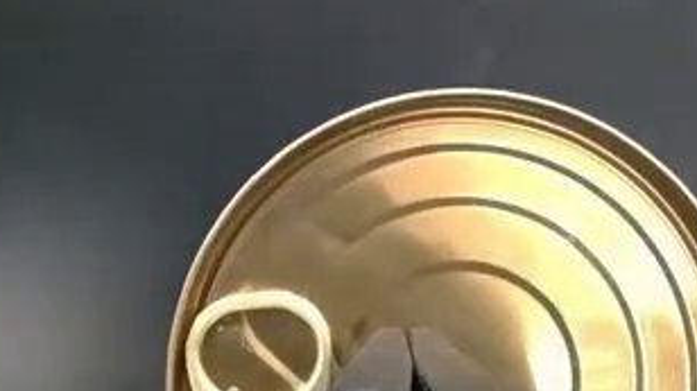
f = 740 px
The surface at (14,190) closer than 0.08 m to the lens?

no

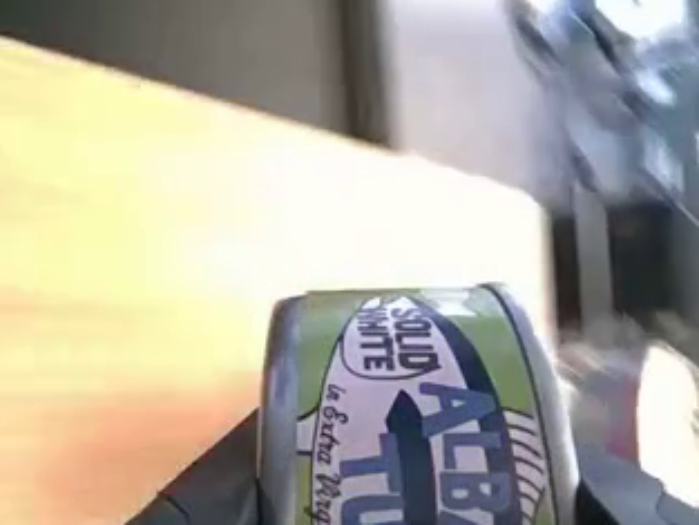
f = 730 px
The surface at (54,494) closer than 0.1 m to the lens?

no

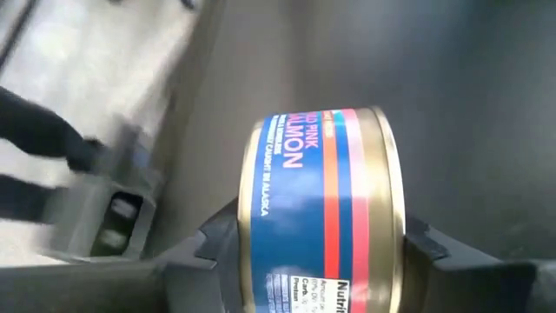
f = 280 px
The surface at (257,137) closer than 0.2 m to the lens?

yes

